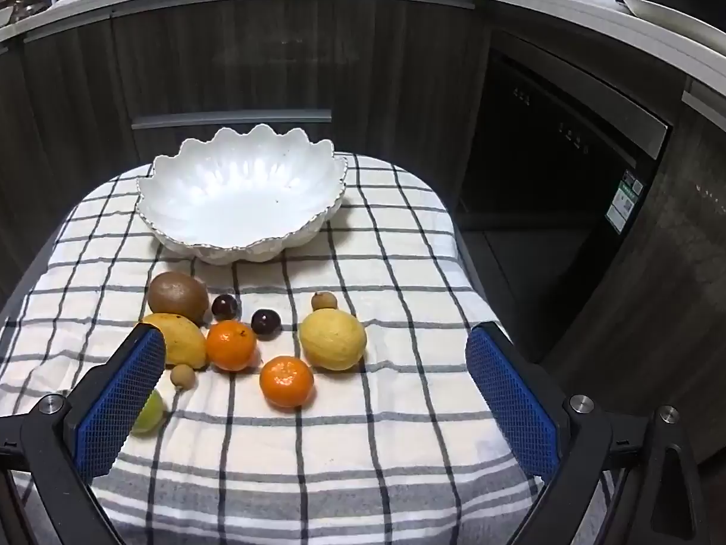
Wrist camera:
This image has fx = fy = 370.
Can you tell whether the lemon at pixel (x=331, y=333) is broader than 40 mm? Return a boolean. true
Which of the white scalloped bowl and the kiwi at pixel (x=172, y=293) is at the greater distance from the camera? the white scalloped bowl
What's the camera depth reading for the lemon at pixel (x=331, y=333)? about 301 mm
